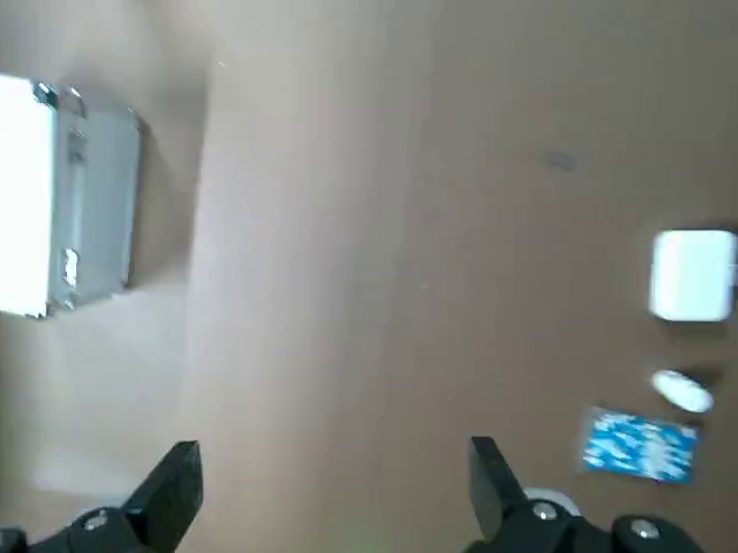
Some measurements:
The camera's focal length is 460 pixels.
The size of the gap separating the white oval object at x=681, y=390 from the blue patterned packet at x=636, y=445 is 2 centimetres.
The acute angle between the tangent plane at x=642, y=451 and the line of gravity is 87 degrees.
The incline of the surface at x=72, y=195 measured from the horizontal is 89 degrees.
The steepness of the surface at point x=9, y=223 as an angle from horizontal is 2 degrees.
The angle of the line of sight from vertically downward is 10 degrees.
